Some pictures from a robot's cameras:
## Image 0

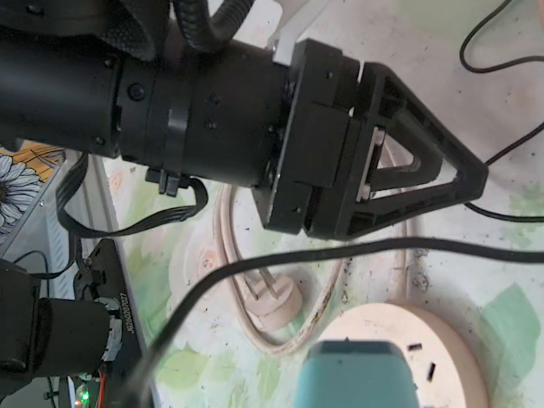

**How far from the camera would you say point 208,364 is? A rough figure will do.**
37 centimeters

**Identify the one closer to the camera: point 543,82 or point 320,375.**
point 320,375

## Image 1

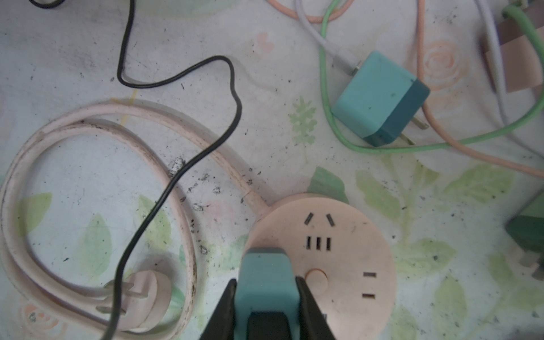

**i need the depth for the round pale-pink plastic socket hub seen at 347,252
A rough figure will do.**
11 centimeters

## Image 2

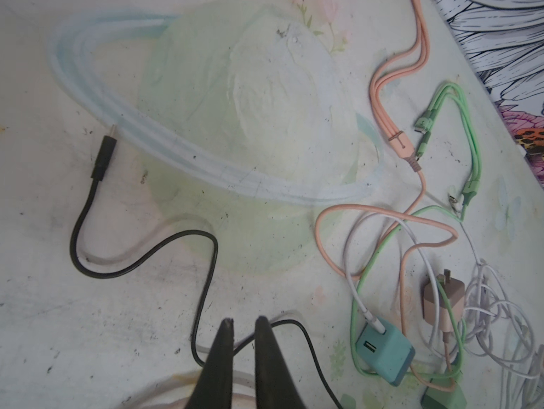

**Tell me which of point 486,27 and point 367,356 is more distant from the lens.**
point 486,27

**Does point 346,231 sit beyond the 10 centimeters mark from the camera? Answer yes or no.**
yes

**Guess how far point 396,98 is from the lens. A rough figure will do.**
27 centimeters

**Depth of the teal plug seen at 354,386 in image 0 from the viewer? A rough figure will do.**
9 centimeters

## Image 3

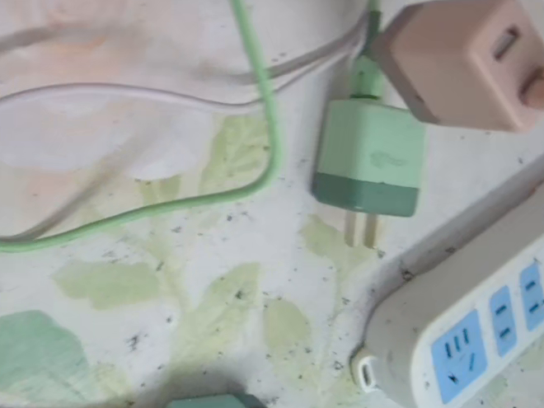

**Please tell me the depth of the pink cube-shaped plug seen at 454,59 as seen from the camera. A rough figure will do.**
20 centimeters

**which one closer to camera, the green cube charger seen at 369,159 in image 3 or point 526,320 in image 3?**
the green cube charger seen at 369,159 in image 3

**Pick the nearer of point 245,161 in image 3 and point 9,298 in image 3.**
point 9,298 in image 3

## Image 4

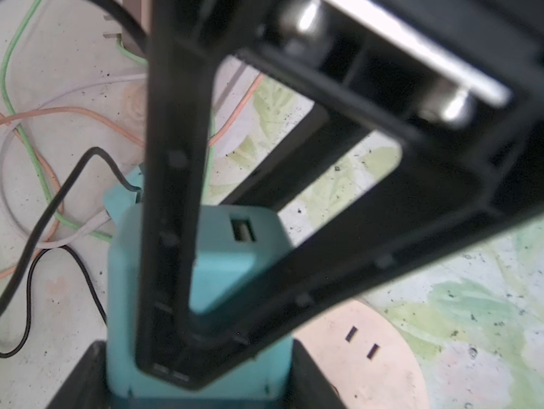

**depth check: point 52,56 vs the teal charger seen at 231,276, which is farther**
point 52,56

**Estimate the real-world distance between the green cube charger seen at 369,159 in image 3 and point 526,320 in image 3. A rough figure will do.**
14 centimeters

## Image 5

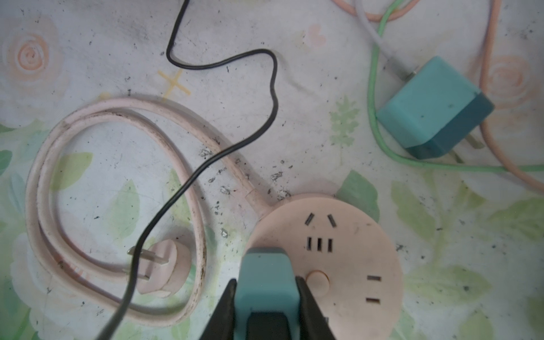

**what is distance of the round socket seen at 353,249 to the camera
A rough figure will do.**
11 centimeters

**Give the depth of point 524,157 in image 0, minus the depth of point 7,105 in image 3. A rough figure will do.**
6 centimeters

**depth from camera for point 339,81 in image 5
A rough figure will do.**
14 centimeters

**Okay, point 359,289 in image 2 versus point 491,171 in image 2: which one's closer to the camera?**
point 359,289 in image 2

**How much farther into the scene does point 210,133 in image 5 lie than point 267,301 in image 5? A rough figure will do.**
8 centimeters

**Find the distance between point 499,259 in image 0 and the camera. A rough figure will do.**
21 centimeters

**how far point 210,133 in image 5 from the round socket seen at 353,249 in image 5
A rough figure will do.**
13 centimeters

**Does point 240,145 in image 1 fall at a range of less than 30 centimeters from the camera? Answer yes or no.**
yes

